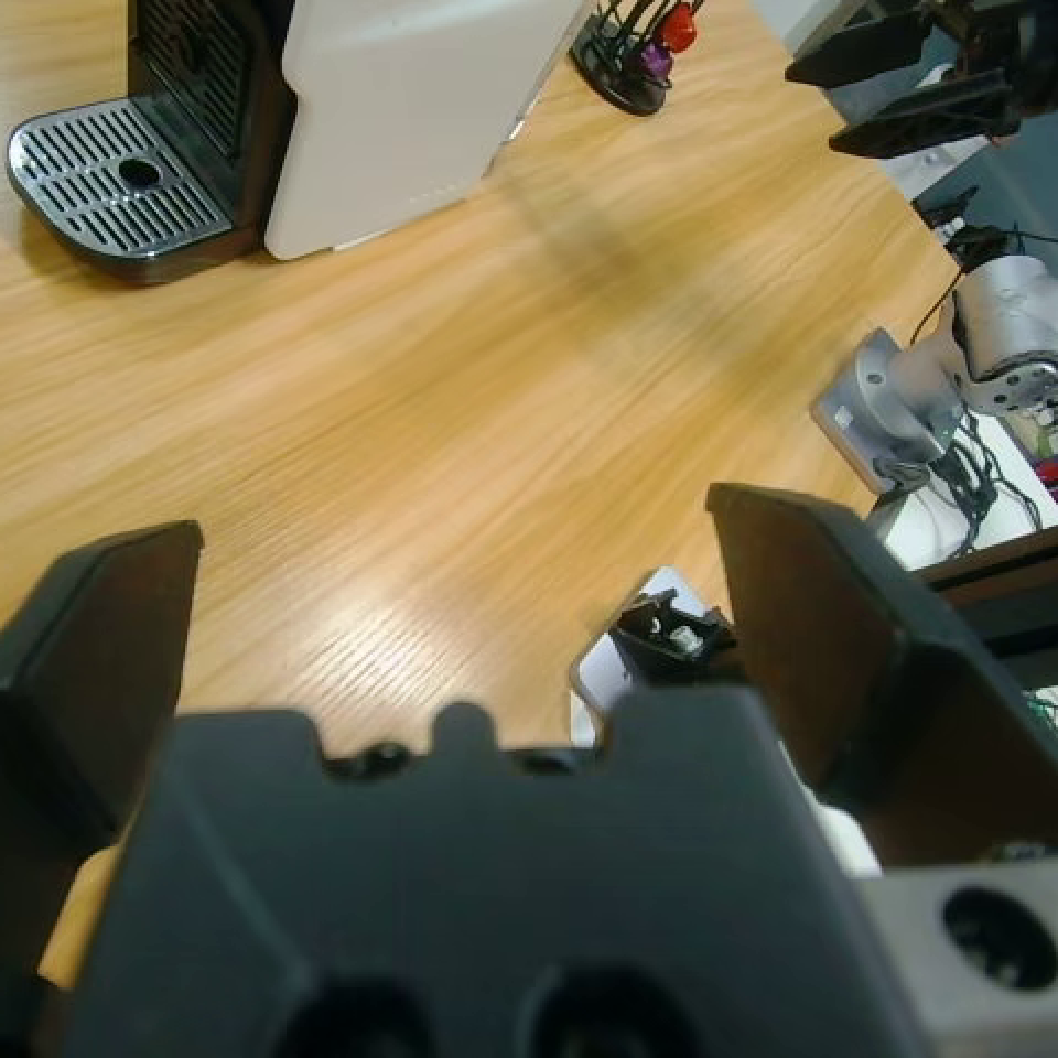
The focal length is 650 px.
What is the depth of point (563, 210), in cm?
48.7
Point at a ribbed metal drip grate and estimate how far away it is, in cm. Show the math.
Position in the image: (98, 166)
Endpoints: (52, 114), (164, 250)
Apparent size = sqrt((164 - 52)^2 + (250 - 114)^2) = 176 px
Actual size: about 8.1 cm
Distance from the camera = focal length * actual size / apparent size = 650 * 8.1 / 176 = 29.9 cm
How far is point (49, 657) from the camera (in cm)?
7.6
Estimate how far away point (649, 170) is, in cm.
55.8
